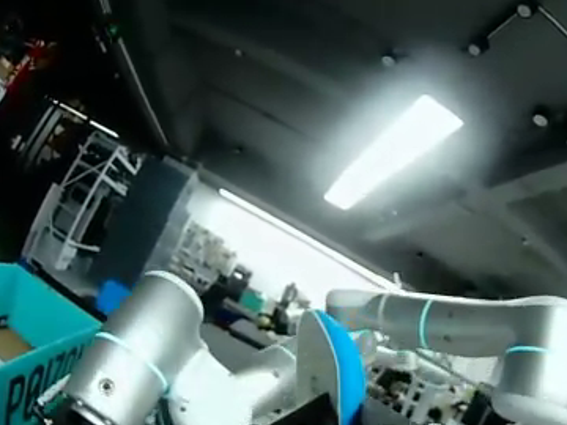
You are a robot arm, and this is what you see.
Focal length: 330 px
farther from camera: the point at x=416, y=199 or the point at x=418, y=73?
Answer: The point at x=416, y=199 is further away.
Tell me the distance from the camera to the point at x=172, y=25. In m, please.
Answer: The camera is 2.96 metres from the point at x=172, y=25.
Depth reading at the point at x=170, y=109 (m)?
Answer: Approximately 4.12 metres.
How much distance separates the camera from the point at x=462, y=166 (m)?
Answer: Somewhere near 2.58 metres.
Is the camera closer to the point at x=507, y=133 than to the point at x=476, y=222?
Answer: yep
How far apart, point to point, are the point at x=507, y=133 and the point at x=416, y=199 (m)?
Answer: Roughly 1.41 metres.
